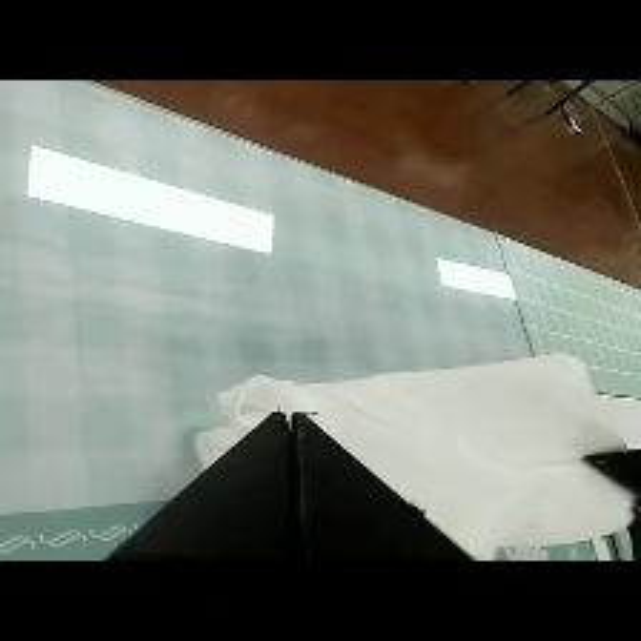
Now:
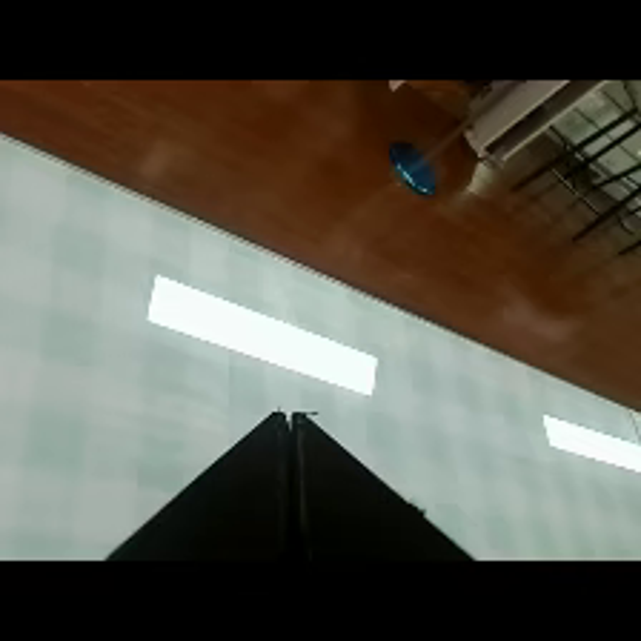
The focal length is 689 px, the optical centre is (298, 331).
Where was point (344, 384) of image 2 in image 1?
[207, 230]
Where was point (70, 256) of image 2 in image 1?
out of view
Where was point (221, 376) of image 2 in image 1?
[67, 228]
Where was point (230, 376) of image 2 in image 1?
[77, 228]
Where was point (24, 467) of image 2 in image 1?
out of view
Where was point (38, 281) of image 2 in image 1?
out of view
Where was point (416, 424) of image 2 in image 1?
[286, 265]
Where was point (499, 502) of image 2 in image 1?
[374, 334]
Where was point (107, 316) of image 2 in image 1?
out of view
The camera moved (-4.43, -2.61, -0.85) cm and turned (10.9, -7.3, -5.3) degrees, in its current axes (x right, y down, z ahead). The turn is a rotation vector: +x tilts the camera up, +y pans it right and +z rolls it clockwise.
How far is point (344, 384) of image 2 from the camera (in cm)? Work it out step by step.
In image 1: (207, 230)
Lens distortion: small
Corrected for the turn = (207, 230) rotated by (-10.9, 7.3, 5.3) degrees = (299, 358)
Parallax in x = 299 − 344 = -45 px
Pixels from centre = 299 − 298 = 1 px
Depth = (focal length × move right − pixels from centre × move ahead) ÷ parallax = (689 × (-4.43) − 1 × (-0.85)) ÷ (-45) = (-3052.27 − (-0.85)) ÷ (-45) = -3051.42 ÷ (-45) = 67.8 cm
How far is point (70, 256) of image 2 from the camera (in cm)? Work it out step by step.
In image 1: out of view, so can't triangulate
Estimated depth ≈ 54.0 cm
